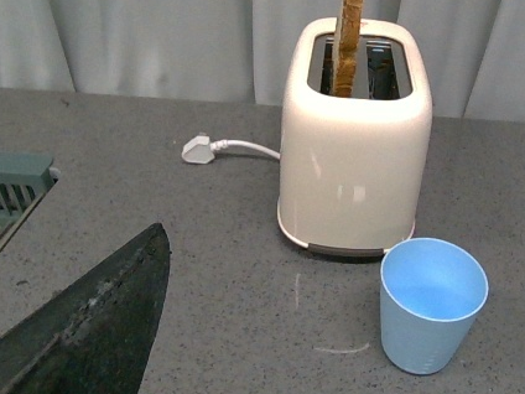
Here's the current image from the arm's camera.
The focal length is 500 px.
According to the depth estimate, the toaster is 404 millimeters from the camera.
